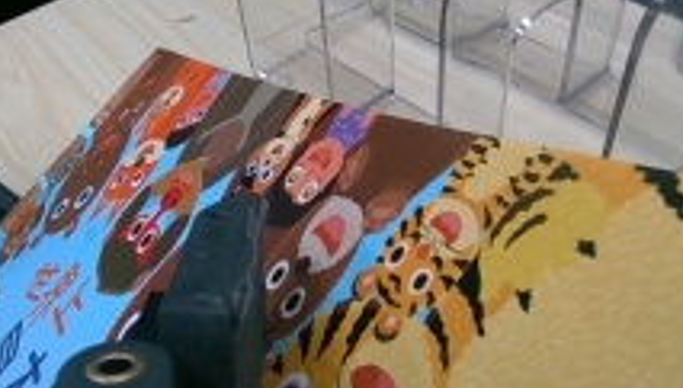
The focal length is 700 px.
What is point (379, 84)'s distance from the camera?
1.379 ft

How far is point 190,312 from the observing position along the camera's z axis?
0.08m

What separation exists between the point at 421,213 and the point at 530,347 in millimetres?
31

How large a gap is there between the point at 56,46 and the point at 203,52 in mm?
115

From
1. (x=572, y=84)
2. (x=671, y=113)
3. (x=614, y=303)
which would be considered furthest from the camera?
(x=572, y=84)

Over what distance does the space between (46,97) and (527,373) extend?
0.44 m

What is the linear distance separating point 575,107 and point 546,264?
0.33 metres

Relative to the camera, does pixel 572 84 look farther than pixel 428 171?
Yes

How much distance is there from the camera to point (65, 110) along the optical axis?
440 mm

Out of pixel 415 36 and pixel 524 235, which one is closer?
pixel 524 235

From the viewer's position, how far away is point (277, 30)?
1.364 ft

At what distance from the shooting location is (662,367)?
6.6cm

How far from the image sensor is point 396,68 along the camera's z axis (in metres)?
0.43

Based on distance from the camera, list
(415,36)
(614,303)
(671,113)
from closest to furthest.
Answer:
(614,303), (671,113), (415,36)

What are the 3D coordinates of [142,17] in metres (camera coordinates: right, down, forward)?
(-0.147, -0.130, 0.511)

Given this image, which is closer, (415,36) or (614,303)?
(614,303)

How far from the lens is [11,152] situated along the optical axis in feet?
1.36

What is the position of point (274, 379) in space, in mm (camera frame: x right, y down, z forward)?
(-10, 28, 104)

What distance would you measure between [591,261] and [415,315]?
23 millimetres

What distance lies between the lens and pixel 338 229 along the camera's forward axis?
120 mm

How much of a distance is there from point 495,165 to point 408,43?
1.216ft

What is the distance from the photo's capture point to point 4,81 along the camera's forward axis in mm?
469

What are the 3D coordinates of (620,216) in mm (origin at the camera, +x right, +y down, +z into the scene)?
(31, 3, 78)
